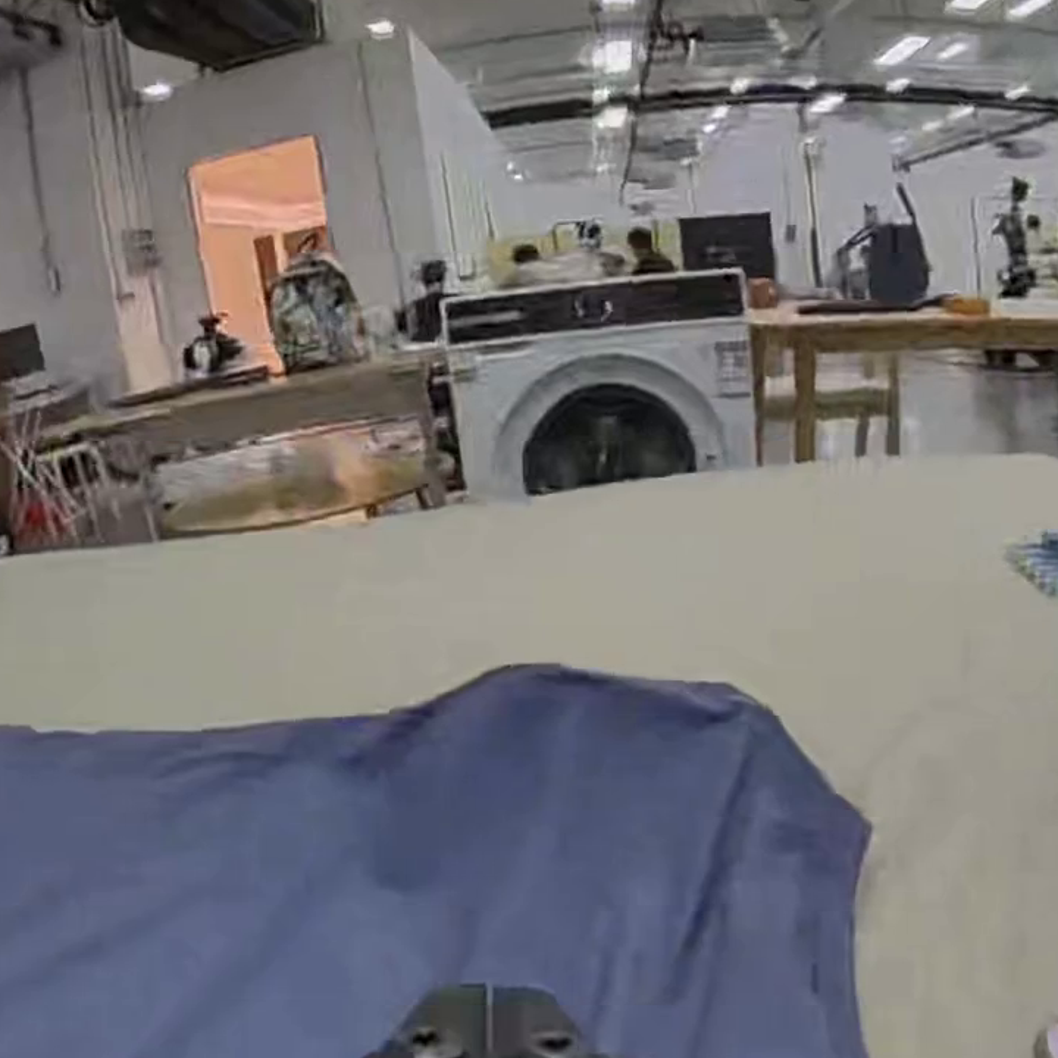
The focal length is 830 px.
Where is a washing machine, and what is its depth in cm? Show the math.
Pixel: (595, 382)
Edge pixels: (453, 401), (748, 361)
Span in pixels = sqrt((748 - 453)^2 + (401 - 361)^2) = 298 px
Real span ≈ 58.5 cm
Depth = focal length * real span / span in pixels = 830 * 58.5 / 298 = 162.9 cm
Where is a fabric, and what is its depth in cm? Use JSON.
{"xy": [1046, 789], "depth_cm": 39.9}
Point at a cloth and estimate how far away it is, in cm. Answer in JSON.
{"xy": [106, 947], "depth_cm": 40.2}
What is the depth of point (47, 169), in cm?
530.1
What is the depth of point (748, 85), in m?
7.360
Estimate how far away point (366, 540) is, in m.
1.064
